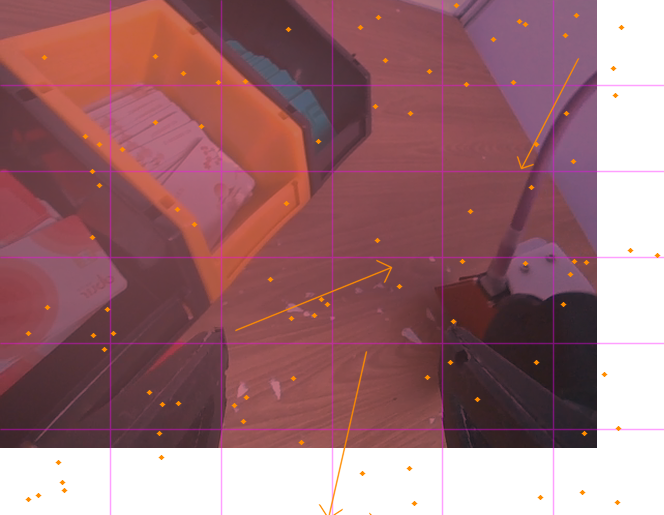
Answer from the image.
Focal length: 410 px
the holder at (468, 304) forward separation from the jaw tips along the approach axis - 20.7 centimeters
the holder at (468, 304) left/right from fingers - right 11.8 centimeters
